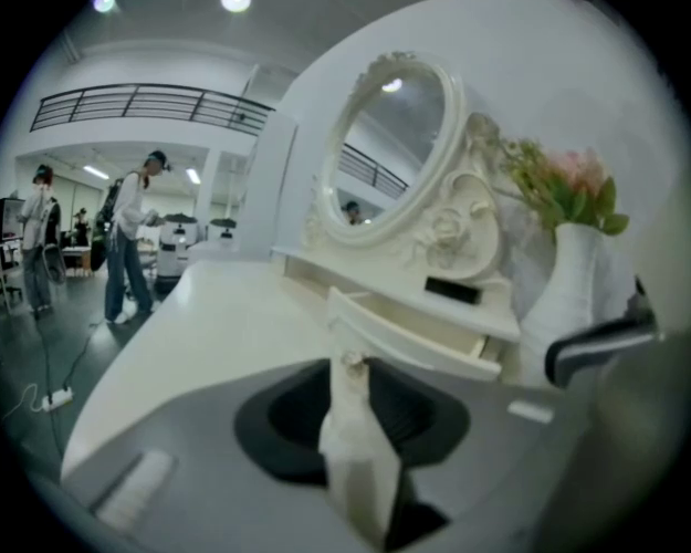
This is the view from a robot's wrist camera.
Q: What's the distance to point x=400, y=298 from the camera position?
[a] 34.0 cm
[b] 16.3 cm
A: b
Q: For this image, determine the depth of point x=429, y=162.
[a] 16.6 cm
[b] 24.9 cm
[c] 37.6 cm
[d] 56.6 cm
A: b
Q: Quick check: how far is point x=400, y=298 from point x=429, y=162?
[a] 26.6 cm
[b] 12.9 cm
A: a
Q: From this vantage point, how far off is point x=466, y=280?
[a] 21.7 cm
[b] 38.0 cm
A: a
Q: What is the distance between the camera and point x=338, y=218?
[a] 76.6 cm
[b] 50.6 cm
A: b
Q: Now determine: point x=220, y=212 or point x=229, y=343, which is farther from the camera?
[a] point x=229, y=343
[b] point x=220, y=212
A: b
